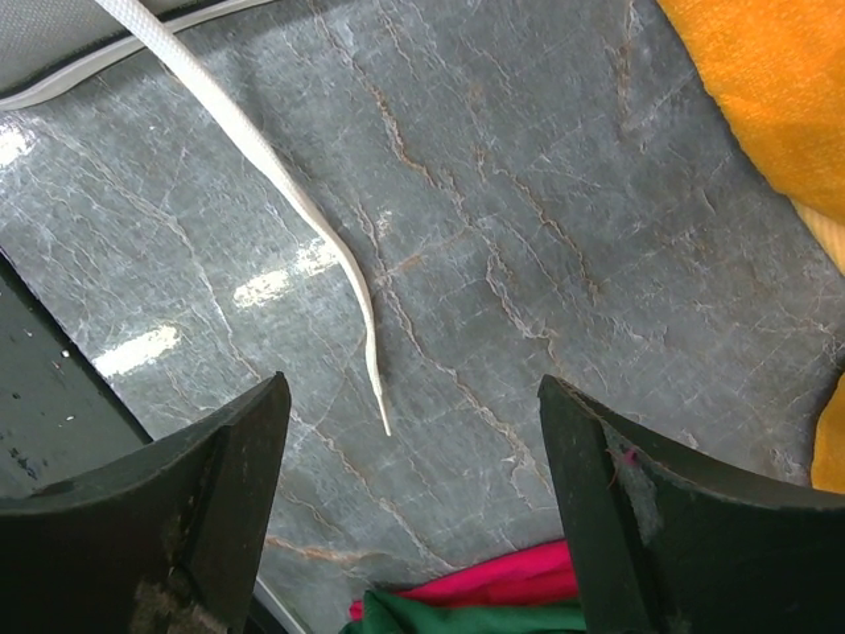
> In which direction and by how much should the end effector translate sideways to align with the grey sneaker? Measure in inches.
Left: 3.9 inches.
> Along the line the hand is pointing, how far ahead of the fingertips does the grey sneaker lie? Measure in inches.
~2.8 inches.
